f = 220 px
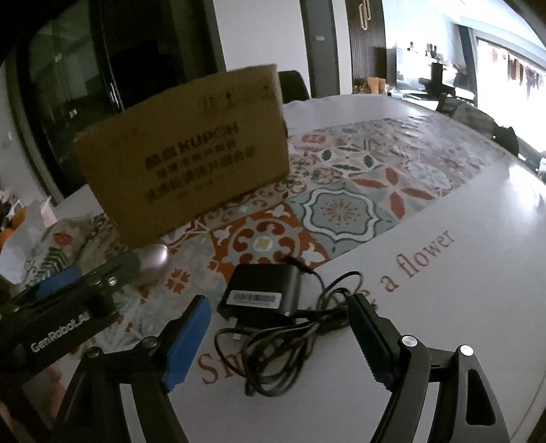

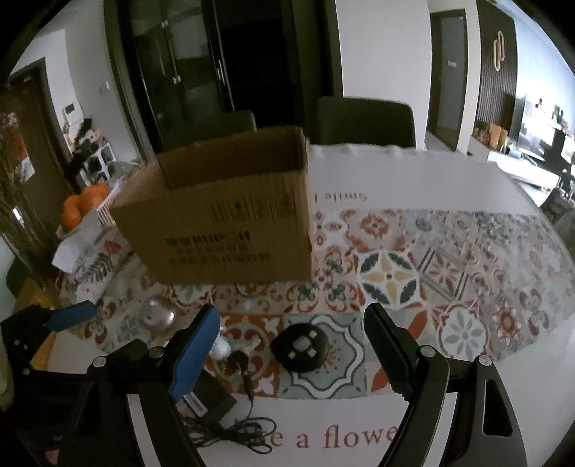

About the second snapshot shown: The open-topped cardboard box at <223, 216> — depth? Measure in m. 0.200
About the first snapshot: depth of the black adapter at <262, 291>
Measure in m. 0.140
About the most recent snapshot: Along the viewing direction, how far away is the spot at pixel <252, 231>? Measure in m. 0.215
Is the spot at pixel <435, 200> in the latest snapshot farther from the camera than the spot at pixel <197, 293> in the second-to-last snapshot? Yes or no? Yes.
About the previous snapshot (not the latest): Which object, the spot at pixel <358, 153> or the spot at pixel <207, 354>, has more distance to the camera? spot at pixel <358, 153>
